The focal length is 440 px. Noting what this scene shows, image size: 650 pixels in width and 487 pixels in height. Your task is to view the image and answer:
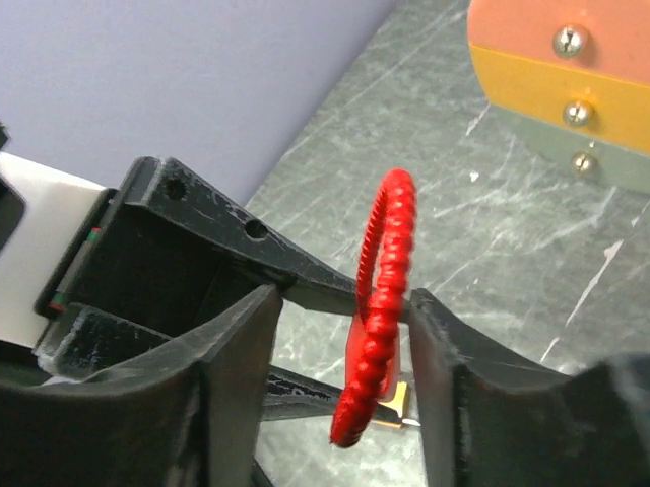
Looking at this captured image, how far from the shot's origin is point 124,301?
0.521 feet

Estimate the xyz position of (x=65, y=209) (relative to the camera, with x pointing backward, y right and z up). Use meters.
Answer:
(-0.151, -0.085, 0.011)

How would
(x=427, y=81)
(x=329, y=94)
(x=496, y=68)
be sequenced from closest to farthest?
(x=496, y=68), (x=427, y=81), (x=329, y=94)

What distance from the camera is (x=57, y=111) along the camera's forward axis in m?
0.55

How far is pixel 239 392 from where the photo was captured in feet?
0.34

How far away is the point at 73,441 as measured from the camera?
0.164 ft

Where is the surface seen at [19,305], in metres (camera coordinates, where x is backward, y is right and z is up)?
(-0.145, -0.095, -0.020)

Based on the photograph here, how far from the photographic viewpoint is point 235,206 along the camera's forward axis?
17.2 centimetres

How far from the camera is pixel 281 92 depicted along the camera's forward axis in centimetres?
71.8

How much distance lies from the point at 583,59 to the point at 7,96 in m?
0.58

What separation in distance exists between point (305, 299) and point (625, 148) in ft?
1.06

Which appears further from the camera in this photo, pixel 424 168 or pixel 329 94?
pixel 329 94

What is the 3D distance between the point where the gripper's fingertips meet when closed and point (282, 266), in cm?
3.3

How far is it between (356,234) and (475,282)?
0.18 m

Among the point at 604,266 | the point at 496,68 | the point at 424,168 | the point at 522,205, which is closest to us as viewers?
the point at 496,68

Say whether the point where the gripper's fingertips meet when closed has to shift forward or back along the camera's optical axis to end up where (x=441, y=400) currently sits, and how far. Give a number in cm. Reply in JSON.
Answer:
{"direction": "back", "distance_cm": 6.5}

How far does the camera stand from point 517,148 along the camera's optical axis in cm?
51.0

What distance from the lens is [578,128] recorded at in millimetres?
369

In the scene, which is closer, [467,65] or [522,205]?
[522,205]

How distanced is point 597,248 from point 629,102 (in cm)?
16.5

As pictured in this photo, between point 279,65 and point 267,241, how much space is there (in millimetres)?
592

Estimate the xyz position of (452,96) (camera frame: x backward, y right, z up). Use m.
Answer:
(-0.596, 0.177, 0.203)

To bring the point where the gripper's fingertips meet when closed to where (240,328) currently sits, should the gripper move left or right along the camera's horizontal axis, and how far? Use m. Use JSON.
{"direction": "left", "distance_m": 0.026}

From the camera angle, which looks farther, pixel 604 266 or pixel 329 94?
pixel 329 94

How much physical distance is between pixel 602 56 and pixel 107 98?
0.55 m

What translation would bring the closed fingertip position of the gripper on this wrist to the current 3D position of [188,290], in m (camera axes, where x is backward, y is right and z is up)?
(-0.028, -0.060, -0.001)

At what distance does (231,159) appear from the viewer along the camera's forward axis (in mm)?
716
